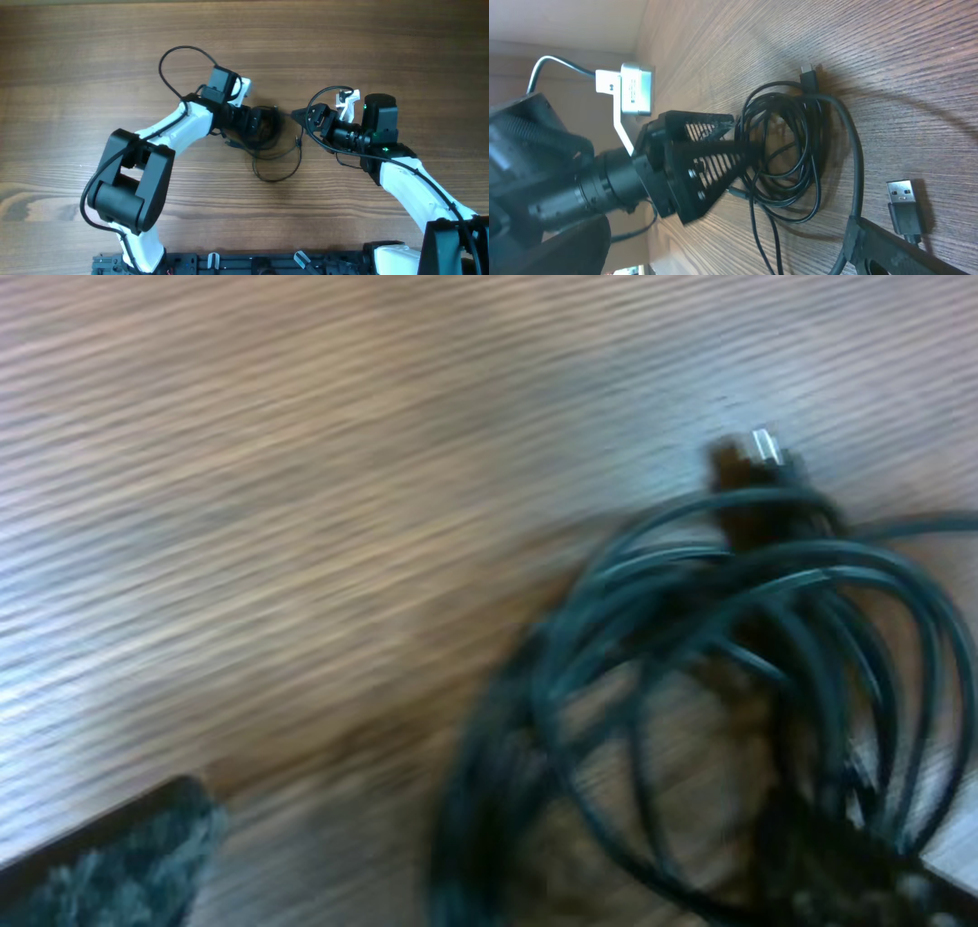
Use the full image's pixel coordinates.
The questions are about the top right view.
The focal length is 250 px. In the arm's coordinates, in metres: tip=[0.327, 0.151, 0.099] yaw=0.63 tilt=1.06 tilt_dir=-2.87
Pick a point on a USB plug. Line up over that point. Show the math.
USB plug: pixel (905, 208)
Spot straight below the gripper: (885, 184)
Offset right in the image ≈ 0.014 m
Offset up in the image ≈ -0.009 m
Image right, in the arm's axes = (cos(yaw), sin(yaw)) = (cos(0.63), sin(0.63)) = (0.808, 0.589)
Image up, in the arm's axes = (-sin(yaw), cos(yaw)) = (-0.589, 0.808)
Move = offset right * image right + offset up * image up = 0.014 * (0.808, 0.589) + (-0.009) * (-0.589, 0.808) = (0.017, 0.001) m
New position = tip + move = (0.327, 0.151) + (0.017, 0.001) = (0.344, 0.152) m
Distance to move = sqrt(0.017^2 + 0.001^2) = 0.017 m
Already lined up (within 0.02 m)? 0.017 < 0.02, so yes
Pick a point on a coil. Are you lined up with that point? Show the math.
Coil: pixel (789, 153)
Spot straight below the gripper: (885, 184)
Offset right in the image ≈ -0.084 m
Offset up in the image ≈ 0.007 m
Image right, in the arm's axes = (cos(yaw), sin(yaw)) = (cos(0.63), sin(0.63)) = (0.808, 0.589)
Image up, in the arm's axes = (-sin(yaw), cos(yaw)) = (-0.589, 0.808)
Move = offset right * image right + offset up * image up = -0.084 * (0.808, 0.589) + 0.007 * (-0.589, 0.808) = (-0.072, -0.044) m
New position = tip + move = (0.327, 0.151) + (-0.072, -0.044) = (0.255, 0.107) m
Distance to move = sqrt((-0.072)^2 + (-0.044)^2) = 0.084 m
Lined up (within 0.02 m)? 0.084 >= 0.02, so no
